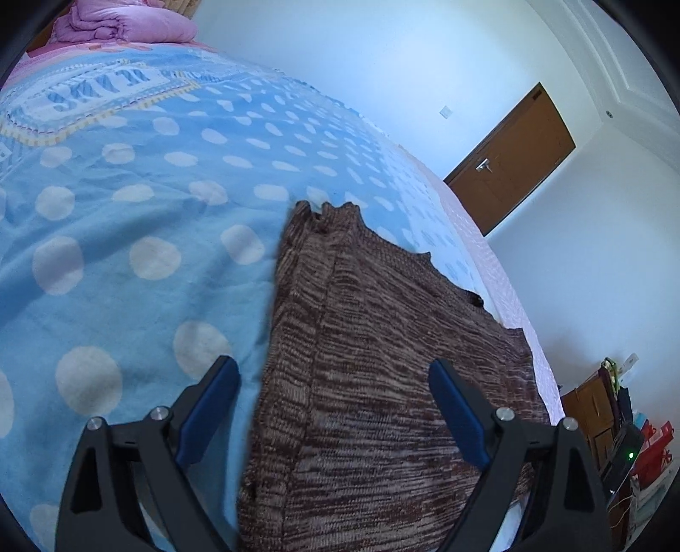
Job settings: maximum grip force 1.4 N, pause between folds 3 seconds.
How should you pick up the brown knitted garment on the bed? Pinch a thick fold of the fabric gently and lift slowly so the knit doesn't snag or stretch.
In three-dimensional space, how far apart are point (x=166, y=375) and the blue polka-dot cover @ (x=128, y=221)? 0.089 m
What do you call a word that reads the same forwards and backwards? A palindrome
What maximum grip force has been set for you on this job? Your maximum grip force is set to 1.4 N.
Which is closer: the blue polka-dot cover @ (x=128, y=221), point (x=534, y=336)? the blue polka-dot cover @ (x=128, y=221)
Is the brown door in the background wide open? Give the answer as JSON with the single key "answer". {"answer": "no"}
Point (x=395, y=122) from point (x=212, y=110), distance? 1.968 m
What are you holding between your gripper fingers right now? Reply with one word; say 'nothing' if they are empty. Nothing
How much distance separates the camera from point (x=212, y=110)? 0.242 m
